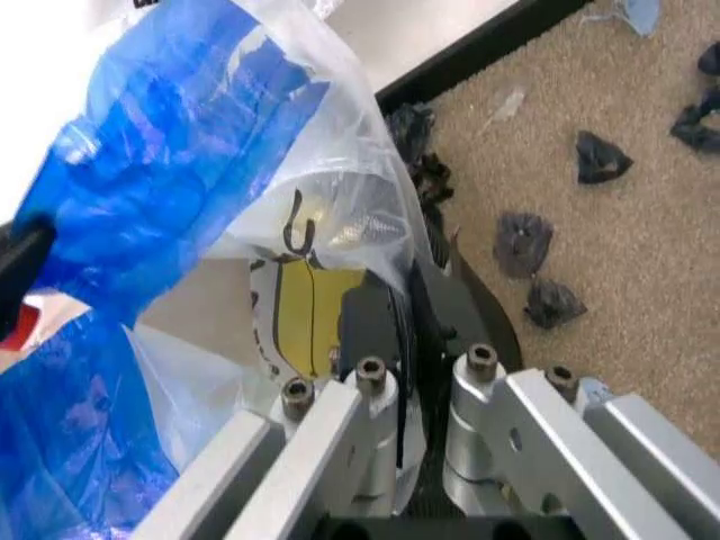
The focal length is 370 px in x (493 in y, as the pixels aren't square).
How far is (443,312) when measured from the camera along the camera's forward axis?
10.4 centimetres

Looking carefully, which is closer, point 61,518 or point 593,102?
point 61,518

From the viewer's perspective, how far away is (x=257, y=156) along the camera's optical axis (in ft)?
0.405

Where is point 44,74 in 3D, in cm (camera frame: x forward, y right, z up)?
(41.6, -35.5, 17.3)

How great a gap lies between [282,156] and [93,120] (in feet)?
0.186

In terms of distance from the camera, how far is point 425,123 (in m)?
0.507

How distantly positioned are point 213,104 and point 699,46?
1.684 feet

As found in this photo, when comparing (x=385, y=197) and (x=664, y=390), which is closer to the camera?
(x=385, y=197)

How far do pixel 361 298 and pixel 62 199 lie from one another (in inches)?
4.10

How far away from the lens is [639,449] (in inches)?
2.59

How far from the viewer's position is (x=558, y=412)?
0.069m

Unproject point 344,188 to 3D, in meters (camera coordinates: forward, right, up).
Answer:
(0.128, -0.004, 0.023)

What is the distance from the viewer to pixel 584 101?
0.427 metres

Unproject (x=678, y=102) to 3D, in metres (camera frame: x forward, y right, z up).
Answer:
(0.382, 0.342, 0.137)

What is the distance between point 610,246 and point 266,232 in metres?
0.384

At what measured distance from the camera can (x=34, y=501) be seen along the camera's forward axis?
5.58 inches

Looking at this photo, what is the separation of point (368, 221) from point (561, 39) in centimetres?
46.5

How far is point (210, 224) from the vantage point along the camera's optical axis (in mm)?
135

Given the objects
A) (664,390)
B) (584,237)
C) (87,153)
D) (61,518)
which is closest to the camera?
(87,153)

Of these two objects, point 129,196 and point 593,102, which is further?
point 593,102

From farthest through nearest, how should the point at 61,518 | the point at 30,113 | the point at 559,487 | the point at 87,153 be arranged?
1. the point at 30,113
2. the point at 61,518
3. the point at 87,153
4. the point at 559,487

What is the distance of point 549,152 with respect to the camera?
0.431 metres

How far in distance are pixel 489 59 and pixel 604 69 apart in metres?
0.133
